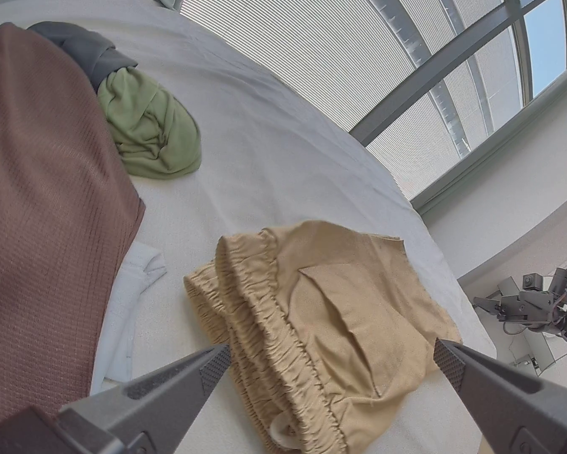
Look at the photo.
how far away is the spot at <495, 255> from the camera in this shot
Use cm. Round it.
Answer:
Roughly 131 cm.
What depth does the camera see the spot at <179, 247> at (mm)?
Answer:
Roughly 167 mm.
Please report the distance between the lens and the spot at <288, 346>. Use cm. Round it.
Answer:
Roughly 11 cm.
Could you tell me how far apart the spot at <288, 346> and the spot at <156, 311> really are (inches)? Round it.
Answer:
Roughly 3 in.
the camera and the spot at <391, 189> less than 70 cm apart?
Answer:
No.
